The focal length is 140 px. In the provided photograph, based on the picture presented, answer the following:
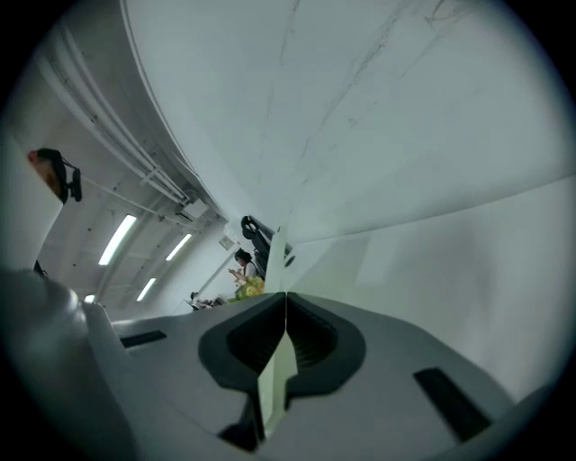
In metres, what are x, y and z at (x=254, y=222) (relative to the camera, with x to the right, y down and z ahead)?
(-0.311, -0.043, 1.163)

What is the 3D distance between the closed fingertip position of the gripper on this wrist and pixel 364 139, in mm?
206

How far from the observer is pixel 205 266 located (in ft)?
15.343

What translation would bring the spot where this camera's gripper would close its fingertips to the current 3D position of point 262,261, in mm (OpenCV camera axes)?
(-212, 216, 947)

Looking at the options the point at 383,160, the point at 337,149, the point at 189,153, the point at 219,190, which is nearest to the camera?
the point at 383,160

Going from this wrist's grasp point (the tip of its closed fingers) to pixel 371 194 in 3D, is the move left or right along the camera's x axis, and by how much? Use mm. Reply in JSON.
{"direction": "right", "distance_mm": 147}

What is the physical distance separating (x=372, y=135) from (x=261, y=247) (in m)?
0.991

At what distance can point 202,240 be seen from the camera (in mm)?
4807

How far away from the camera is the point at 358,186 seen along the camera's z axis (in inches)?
8.63

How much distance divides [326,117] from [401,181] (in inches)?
5.51

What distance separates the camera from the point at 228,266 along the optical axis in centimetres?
497.9

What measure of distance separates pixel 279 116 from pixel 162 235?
5007 mm

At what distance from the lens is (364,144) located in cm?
15.5

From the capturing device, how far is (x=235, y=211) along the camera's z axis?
1.541m

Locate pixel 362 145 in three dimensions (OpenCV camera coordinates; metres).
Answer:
(0.100, -0.114, 0.159)

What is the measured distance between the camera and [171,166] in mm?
2161

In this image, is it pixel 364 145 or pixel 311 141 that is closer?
pixel 364 145

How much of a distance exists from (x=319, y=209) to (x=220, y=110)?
39.1cm

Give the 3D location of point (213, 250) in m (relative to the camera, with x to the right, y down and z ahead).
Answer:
(-2.981, 0.901, 4.896)

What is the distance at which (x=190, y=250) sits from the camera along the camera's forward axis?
457.9 centimetres

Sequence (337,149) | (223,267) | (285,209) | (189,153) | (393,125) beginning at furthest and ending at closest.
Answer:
(223,267), (189,153), (285,209), (337,149), (393,125)

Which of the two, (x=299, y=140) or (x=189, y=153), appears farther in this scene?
(x=189, y=153)

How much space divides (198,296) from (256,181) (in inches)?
231.39

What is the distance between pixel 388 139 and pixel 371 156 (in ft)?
0.117

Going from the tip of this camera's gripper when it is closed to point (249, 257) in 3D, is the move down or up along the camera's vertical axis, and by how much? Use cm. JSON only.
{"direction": "down", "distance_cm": 45.4}

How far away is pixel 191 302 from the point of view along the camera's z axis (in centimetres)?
420.9

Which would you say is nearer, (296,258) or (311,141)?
(311,141)
